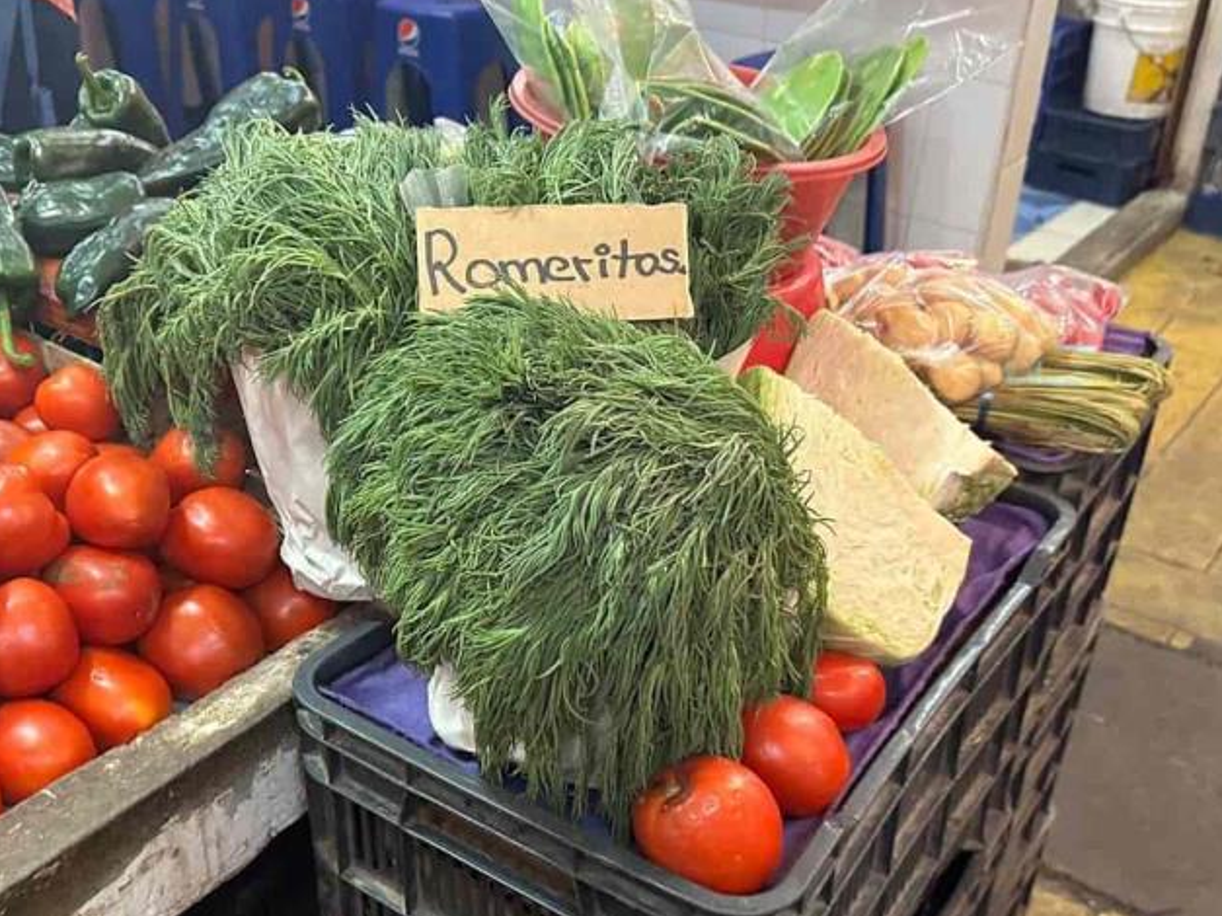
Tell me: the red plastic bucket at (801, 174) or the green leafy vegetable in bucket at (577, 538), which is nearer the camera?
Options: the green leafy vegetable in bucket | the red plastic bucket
the green leafy vegetable in bucket
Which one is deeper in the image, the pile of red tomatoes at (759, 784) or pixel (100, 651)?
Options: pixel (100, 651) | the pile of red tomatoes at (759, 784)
pixel (100, 651)
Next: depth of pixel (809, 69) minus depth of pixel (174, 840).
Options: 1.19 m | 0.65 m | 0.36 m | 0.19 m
0.36 m
